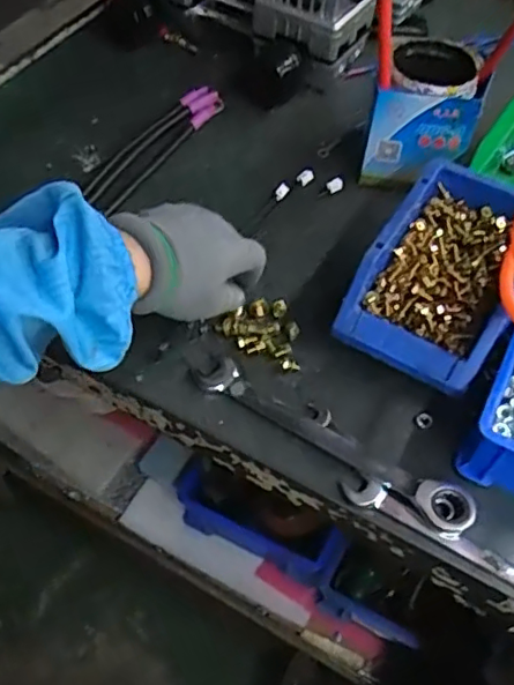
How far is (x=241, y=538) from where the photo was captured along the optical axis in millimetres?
854

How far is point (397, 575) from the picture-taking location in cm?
77.4

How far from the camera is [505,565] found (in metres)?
0.440

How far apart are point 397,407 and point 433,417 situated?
0.028m

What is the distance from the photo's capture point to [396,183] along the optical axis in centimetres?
65.9

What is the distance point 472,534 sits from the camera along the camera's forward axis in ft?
1.484

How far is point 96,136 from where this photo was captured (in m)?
0.719

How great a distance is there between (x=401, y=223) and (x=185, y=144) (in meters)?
0.277

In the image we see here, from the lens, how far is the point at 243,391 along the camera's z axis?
1.665 feet

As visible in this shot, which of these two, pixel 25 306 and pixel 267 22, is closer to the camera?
pixel 25 306

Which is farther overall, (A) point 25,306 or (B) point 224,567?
(B) point 224,567

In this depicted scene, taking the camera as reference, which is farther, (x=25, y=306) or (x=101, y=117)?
(x=101, y=117)

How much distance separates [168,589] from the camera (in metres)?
1.096

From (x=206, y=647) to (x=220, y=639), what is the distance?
2.8cm

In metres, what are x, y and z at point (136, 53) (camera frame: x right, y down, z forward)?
(-0.143, -0.342, 0.799)

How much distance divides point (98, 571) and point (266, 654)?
1.073ft

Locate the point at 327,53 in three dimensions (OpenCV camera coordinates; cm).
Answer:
(7.4, -30.2, 71.4)

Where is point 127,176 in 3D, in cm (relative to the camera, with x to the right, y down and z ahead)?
(-13.0, -16.6, 66.5)

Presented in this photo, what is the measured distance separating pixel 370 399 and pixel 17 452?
57.5 centimetres

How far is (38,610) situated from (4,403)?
42.8 cm

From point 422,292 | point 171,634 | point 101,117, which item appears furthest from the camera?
point 171,634

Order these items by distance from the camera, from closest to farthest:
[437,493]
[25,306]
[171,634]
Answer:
[25,306] < [437,493] < [171,634]

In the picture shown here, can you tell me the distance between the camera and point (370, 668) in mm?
772
